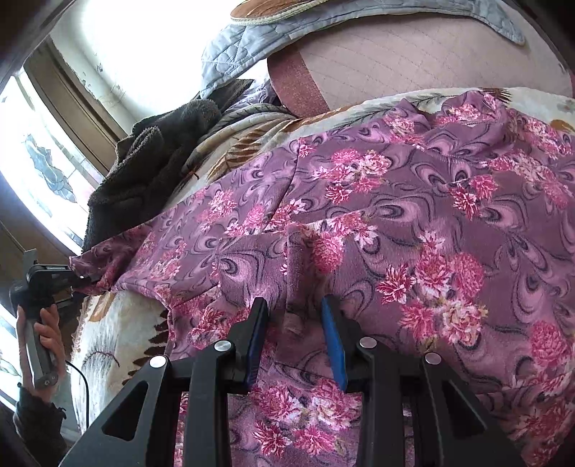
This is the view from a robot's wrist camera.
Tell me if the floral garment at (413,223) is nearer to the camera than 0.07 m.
No.
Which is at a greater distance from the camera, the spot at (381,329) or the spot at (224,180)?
The spot at (224,180).
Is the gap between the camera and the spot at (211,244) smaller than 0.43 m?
Yes.
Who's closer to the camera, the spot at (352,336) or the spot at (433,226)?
The spot at (352,336).
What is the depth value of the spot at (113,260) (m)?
0.276 m.
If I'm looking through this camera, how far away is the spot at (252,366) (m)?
0.074 m.
